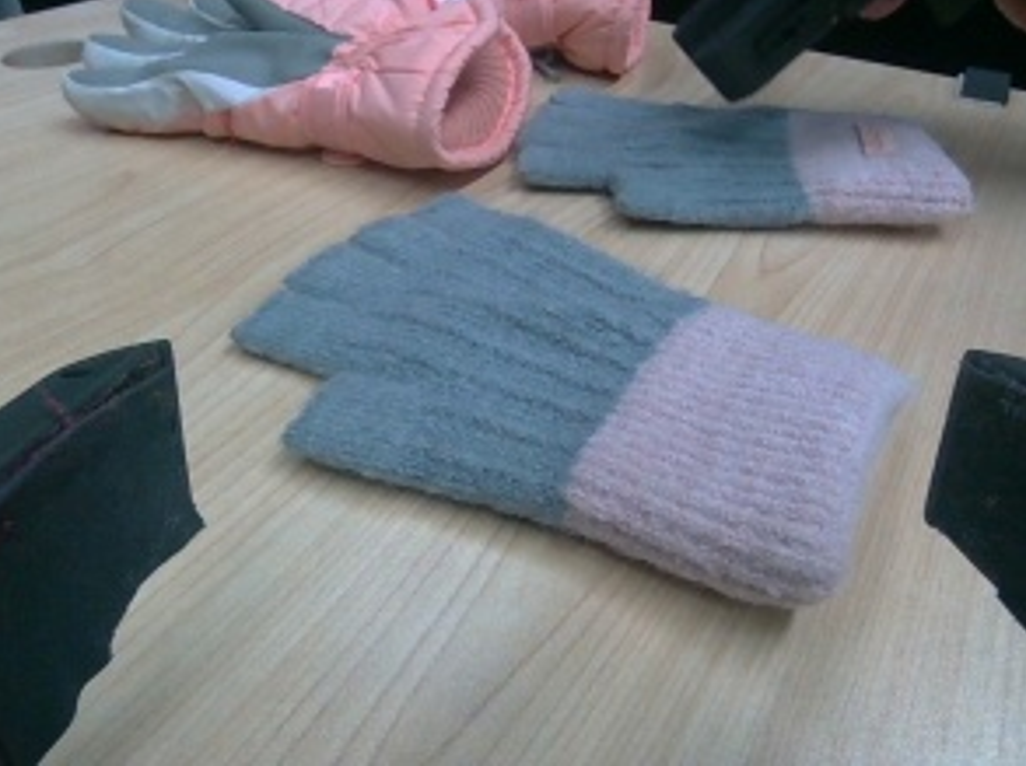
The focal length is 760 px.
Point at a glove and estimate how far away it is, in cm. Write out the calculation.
Location: (544, 389)
Opposite edges: (281, 293), (863, 487)
Apparent span = √((863 - 281)² + (487 - 293)²) = 613 px
True span ≈ 15.2 cm
Depth = focal length · true span / apparent span = 760 · 15.2 / 613 = 18.8 cm
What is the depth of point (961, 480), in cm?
8.2
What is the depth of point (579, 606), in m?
0.15
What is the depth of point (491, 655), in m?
0.14
